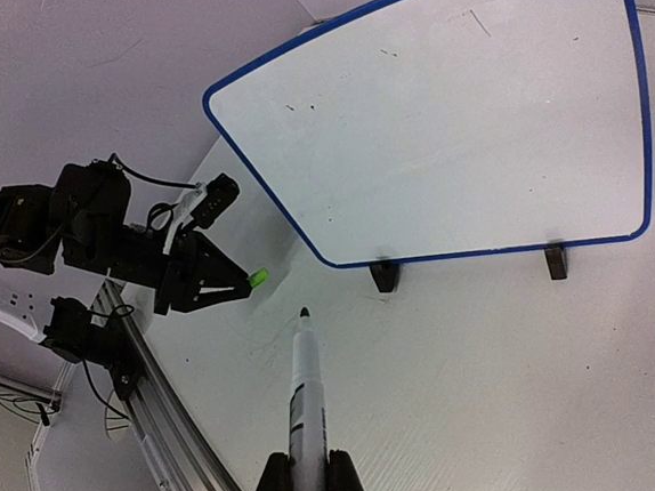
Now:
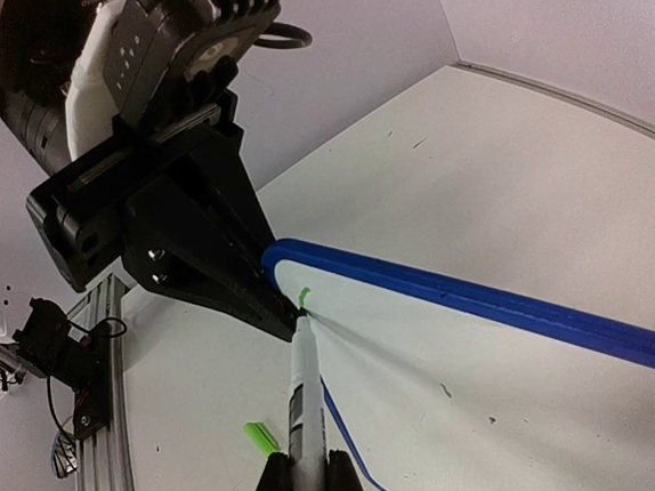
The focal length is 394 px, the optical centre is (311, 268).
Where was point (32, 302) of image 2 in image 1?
[52, 301]
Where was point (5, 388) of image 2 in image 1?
[46, 423]
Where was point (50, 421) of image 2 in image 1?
[96, 411]
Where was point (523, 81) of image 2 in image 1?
hidden
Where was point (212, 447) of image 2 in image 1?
[225, 327]
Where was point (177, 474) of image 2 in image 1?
[207, 364]
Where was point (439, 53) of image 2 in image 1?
[297, 20]
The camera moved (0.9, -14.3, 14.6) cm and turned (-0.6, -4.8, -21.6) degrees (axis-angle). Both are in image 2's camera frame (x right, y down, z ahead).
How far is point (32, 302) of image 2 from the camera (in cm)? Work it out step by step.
Match in image 1: (52, 301)
Lens distortion: too large to triangulate
Depth ≈ 40.8 cm
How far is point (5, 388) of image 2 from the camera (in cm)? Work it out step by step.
Match in image 1: (46, 423)
Lens distortion: too large to triangulate
Depth ≈ 62.8 cm
